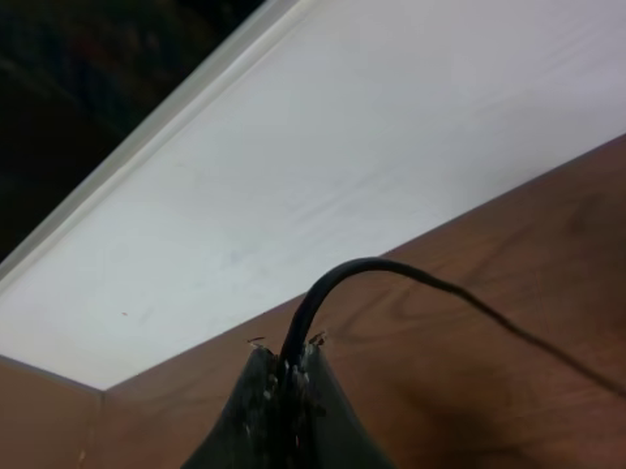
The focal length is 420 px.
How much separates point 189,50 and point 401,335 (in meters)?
1.361

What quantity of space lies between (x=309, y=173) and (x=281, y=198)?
0.057 metres

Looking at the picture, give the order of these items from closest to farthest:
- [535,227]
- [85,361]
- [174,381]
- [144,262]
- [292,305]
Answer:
1. [535,227]
2. [144,262]
3. [292,305]
4. [174,381]
5. [85,361]

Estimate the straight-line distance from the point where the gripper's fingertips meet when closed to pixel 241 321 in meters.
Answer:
0.725

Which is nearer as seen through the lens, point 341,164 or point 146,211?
point 341,164

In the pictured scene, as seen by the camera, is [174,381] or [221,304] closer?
[221,304]

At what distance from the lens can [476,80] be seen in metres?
0.468

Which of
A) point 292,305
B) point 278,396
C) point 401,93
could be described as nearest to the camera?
point 278,396

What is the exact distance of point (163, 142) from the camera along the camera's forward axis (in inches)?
19.96

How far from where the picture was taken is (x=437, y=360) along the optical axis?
522mm

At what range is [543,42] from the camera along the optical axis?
0.441 meters

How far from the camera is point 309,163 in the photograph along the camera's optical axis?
0.538 m

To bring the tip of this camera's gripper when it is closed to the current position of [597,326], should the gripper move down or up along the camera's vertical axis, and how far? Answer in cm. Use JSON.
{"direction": "down", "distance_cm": 5.7}

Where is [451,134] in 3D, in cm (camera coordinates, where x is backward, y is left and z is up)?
(-51.7, -16.4, 11.9)

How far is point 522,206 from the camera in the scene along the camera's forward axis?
1.845ft

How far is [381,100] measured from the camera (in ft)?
1.574

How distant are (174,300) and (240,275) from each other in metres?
0.145

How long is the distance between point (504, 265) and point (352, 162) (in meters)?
0.224

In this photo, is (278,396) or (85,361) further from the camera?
(85,361)

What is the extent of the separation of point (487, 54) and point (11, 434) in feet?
3.536

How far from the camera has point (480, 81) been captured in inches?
18.46

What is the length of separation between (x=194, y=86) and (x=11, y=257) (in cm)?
49.5

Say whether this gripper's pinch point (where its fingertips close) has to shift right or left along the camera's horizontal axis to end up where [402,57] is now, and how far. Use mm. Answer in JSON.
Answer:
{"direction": "right", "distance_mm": 99}

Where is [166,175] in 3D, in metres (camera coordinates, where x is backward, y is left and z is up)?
(-0.542, 0.193, 0.078)

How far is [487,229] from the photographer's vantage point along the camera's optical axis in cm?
57.7

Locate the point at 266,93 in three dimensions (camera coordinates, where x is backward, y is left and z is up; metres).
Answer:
(-0.466, 0.052, 0.157)

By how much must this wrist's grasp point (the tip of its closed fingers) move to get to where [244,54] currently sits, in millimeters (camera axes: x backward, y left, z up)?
(-339, 64, 222)
